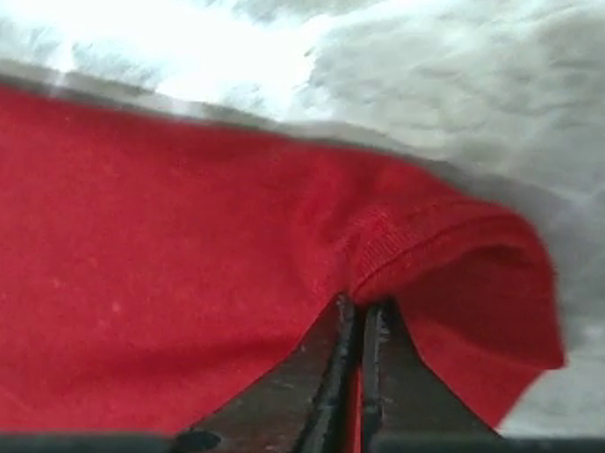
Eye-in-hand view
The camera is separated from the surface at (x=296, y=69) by 14.5 centimetres.
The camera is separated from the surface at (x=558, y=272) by 14.9 centimetres.
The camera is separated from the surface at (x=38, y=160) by 17.3 centimetres.
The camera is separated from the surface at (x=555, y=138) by 13.4 centimetres.
